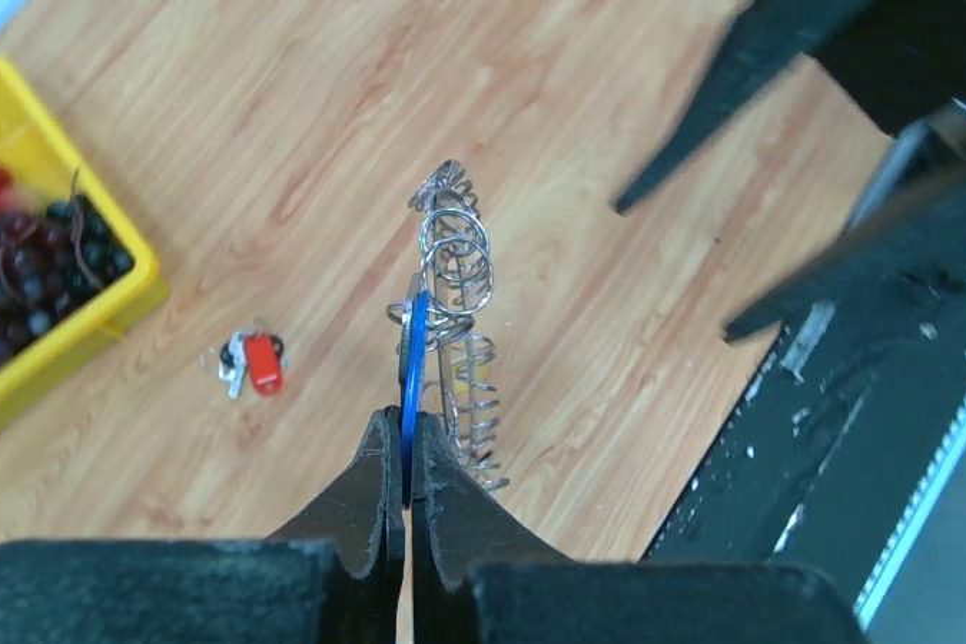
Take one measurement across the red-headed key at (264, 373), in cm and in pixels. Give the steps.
Real span ≈ 4.7 cm
Edge pixels: (259, 333), (267, 396)
Span in pixels = √((267 - 259)² + (396 - 333)²) = 64 px
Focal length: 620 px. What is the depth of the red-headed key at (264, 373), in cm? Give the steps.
Depth = focal length × real span / span in pixels = 620 × 4.7 / 64 = 45.5 cm
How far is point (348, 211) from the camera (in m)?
0.49
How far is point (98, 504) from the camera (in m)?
0.45
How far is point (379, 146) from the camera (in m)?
0.50
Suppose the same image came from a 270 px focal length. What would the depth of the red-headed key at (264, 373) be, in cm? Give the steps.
Depth = focal length × real span / span in pixels = 270 × 4.7 / 64 = 19.8 cm
